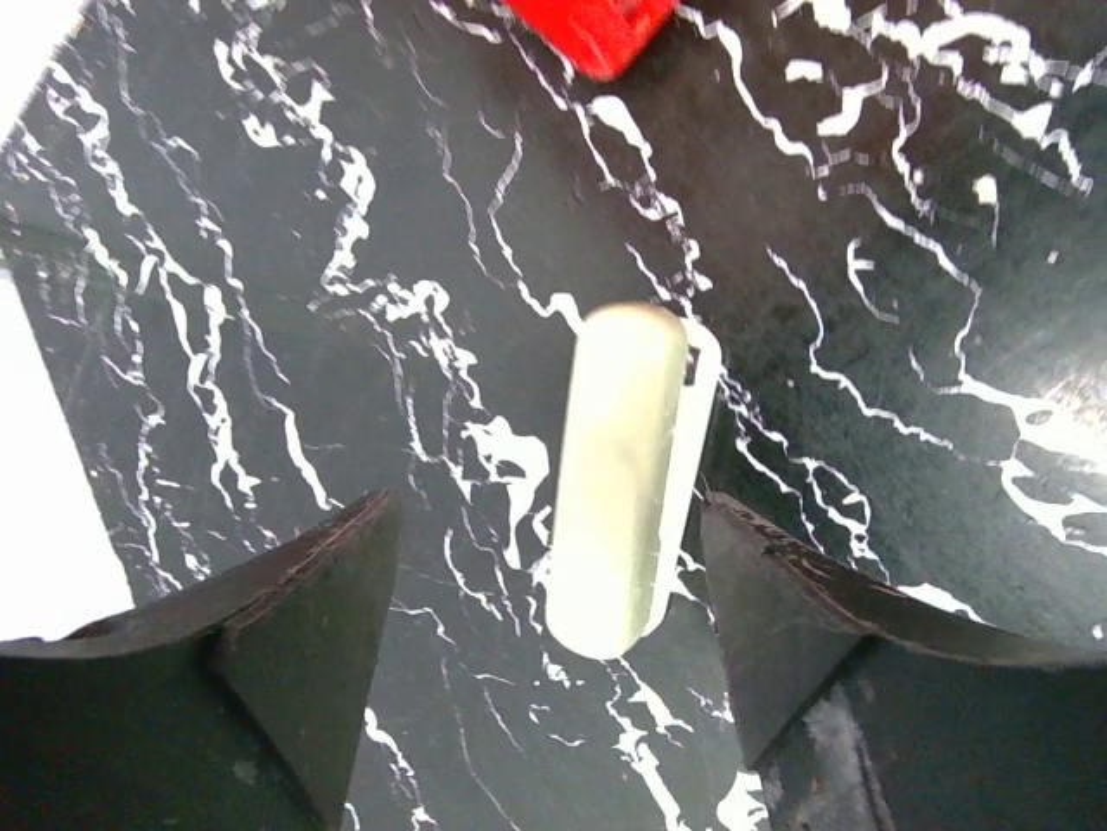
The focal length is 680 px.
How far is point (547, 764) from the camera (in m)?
0.244
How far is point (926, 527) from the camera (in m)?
0.193
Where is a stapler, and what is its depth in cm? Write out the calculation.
Location: (623, 476)
Edges: (600, 660), (656, 304)
Size in the image = √((656 − 600)² + (660 − 304)²) = 360 px
Actual size ≈ 10.4 cm
Distance = focal length × actual size / size in the image = 680 × 10.4 / 360 = 19.6 cm
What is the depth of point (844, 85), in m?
0.209
